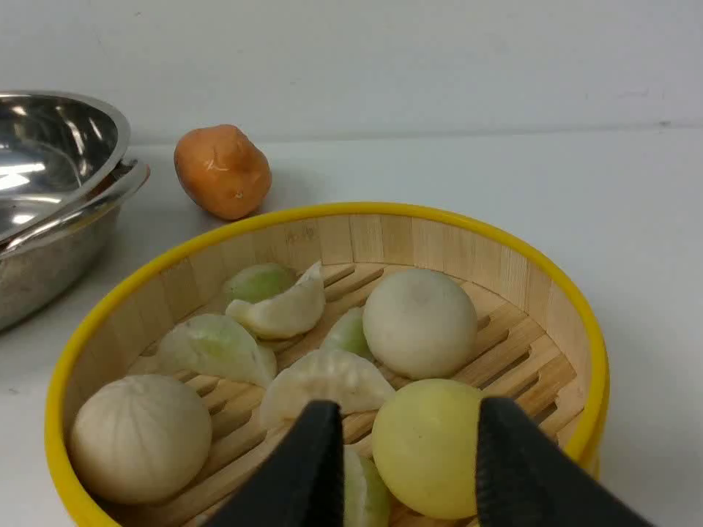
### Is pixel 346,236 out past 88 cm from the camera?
nope

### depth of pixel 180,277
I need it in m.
Roughly 0.345 m from the viewpoint.

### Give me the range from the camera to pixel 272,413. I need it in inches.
11.1 in.

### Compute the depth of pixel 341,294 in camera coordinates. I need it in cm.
Estimated at 35.9 cm.

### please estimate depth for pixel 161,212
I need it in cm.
Roughly 51.0 cm.

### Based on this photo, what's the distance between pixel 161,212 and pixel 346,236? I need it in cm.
Best guess: 19.6 cm.

